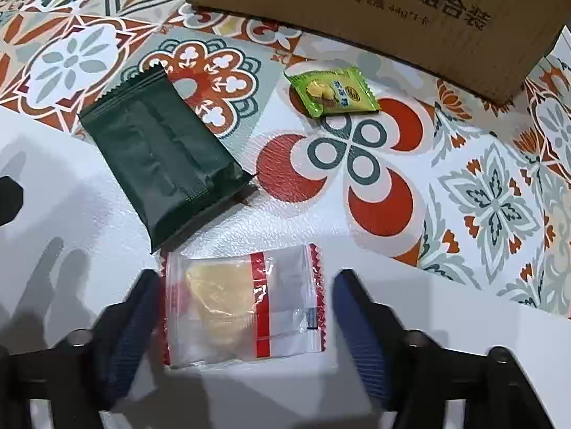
Question: From the wrist camera view, can you tell which is longer in reality, the small light green packet at column 334, row 92 or the dark green packet at column 165, row 163?
Answer: the dark green packet

Question: If the small light green packet at column 334, row 92 had to go to where the yellow snack packet at column 243, row 311 is, what would the move be in the camera's left/right, up/down and forward/back directions? Measure in inches. A rough figure will do.
Answer: left 2 inches, down 4 inches, back 1 inch

Question: The dark green packet at column 165, row 163 is the destination. Which way should the small light green packet at column 334, row 92 be pushed: left or right?
Answer: left

Question: In the image, to move the dark green packet at column 165, row 163 to the small light green packet at column 334, row 92, is the direction down or up?
Answer: up

